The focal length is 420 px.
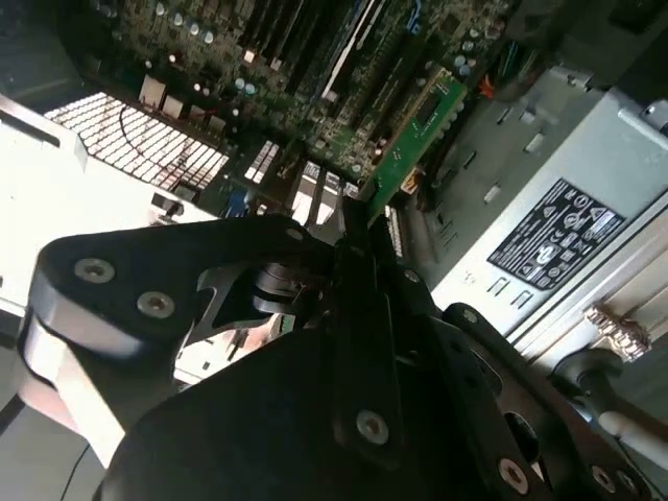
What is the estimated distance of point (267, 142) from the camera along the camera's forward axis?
0.361 m

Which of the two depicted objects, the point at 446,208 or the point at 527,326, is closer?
the point at 527,326

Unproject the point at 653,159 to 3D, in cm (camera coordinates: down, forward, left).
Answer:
(-4.7, 21.7, -17.1)

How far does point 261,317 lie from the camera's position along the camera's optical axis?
0.111m

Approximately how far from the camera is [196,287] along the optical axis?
0.271 ft

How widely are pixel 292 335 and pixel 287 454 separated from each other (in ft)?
0.092

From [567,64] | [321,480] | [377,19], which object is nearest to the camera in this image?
[321,480]

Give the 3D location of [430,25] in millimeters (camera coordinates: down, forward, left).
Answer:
(-172, 319, -76)

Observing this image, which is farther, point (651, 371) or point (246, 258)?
point (651, 371)

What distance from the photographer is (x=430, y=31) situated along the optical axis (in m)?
0.321

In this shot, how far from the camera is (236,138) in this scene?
0.367m

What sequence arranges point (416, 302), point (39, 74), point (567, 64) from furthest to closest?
point (39, 74), point (567, 64), point (416, 302)

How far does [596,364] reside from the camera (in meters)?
0.506

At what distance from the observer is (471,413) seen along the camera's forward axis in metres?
0.076

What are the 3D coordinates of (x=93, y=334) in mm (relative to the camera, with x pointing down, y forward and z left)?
(15, 69, 40)

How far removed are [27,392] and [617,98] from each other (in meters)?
0.258

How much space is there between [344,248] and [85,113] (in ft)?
0.862

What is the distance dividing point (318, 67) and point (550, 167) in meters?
0.203

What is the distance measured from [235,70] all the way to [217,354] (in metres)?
0.359

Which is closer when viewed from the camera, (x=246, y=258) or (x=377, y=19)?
(x=246, y=258)

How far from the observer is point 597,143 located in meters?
0.216

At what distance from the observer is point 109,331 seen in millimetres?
68

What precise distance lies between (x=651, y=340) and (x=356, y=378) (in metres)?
0.570
